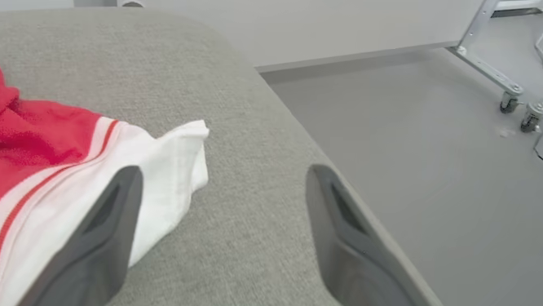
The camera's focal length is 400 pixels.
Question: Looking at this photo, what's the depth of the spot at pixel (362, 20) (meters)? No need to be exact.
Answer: about 0.86 m

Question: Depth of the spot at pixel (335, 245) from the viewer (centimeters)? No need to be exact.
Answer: about 9 cm

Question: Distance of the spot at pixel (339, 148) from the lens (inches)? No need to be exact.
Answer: about 32 in

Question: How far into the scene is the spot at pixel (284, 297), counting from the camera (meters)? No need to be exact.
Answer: about 0.20 m

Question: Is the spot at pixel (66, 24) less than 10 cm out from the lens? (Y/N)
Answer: N

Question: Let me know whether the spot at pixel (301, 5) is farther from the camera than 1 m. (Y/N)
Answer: N

